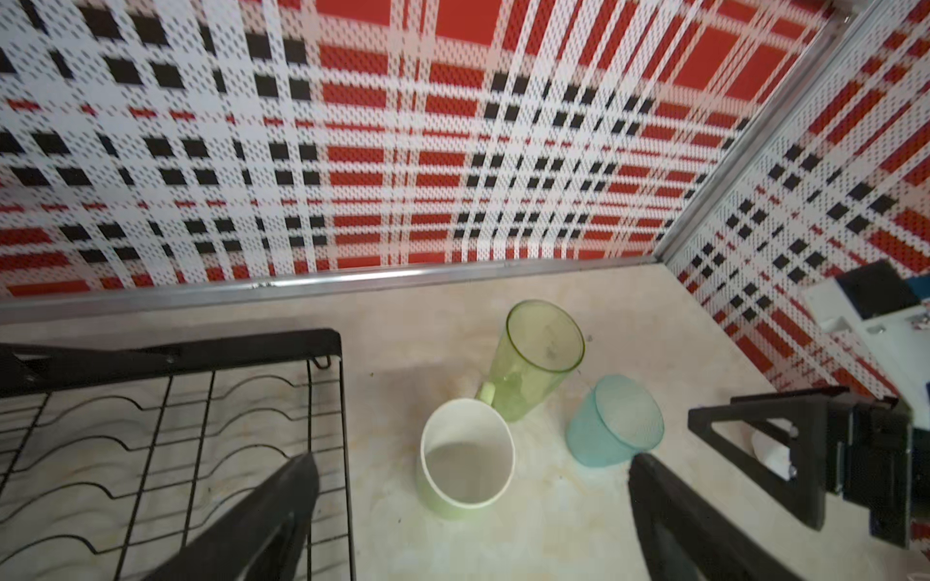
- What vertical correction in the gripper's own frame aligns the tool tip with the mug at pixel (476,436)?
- 19.7 centimeters down
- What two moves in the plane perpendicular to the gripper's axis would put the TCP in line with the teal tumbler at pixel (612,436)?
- 14.1 centimeters to the right, 18.3 centimeters down
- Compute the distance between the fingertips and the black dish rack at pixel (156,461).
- 35.8 centimeters
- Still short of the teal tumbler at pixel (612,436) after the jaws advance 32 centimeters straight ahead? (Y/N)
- N
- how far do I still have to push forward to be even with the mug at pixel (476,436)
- 17.7 centimeters
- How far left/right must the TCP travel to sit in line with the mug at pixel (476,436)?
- 0.7 centimeters to the right
